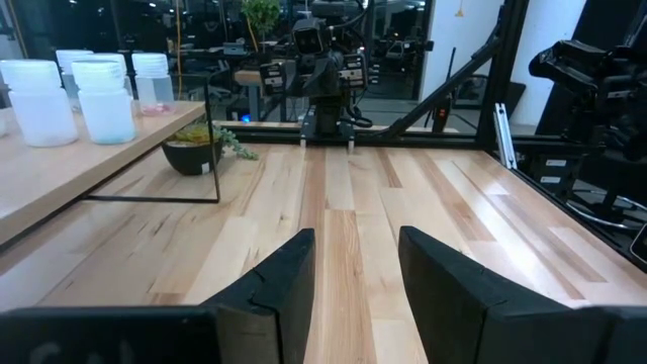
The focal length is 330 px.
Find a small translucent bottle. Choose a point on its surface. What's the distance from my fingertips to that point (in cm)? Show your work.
Where the fingertips would meet: at (356, 242), depth ~ 11.0 cm
Small translucent bottle: at (156, 99), depth ~ 37.7 cm
Forward = object depth - fingertip depth = 37.7 - 11.0 = 26.7 cm
Right of the fingertips ~ -20.8 cm
Down from the fingertips ~ -11.9 cm
Total distance = sqrt(forward**2 + right**2 + down**2) = sqrt(26.7**2 + (-20.8)**2 + (-11.9)**2) = 35.9 cm
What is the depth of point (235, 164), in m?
0.634
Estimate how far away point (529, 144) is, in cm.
76.5
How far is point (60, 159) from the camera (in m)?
0.232
